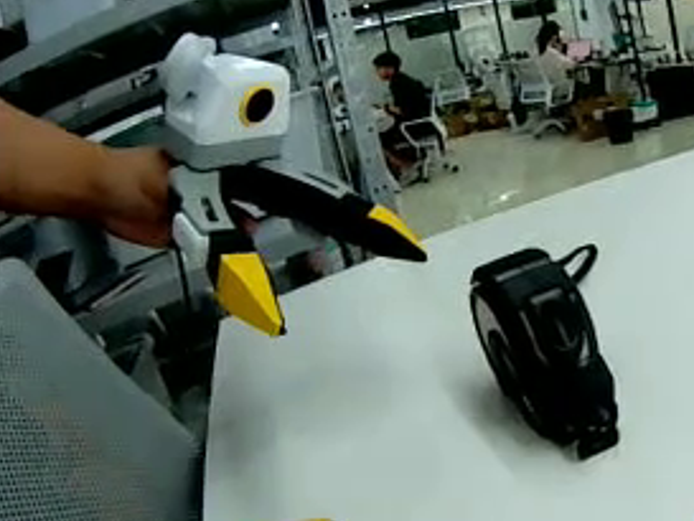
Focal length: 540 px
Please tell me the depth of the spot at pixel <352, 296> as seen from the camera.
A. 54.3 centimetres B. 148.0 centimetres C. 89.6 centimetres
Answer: A.
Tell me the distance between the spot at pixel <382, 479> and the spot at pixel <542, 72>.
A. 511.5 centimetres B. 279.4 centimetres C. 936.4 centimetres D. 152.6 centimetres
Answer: A.
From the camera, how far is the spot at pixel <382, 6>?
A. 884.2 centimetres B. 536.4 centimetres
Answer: B.
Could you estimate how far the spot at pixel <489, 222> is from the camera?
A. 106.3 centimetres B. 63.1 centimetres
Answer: B.
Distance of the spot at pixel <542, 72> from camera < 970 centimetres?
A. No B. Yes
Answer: B.
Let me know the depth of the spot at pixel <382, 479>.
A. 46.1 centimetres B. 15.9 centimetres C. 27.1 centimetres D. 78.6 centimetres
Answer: C.
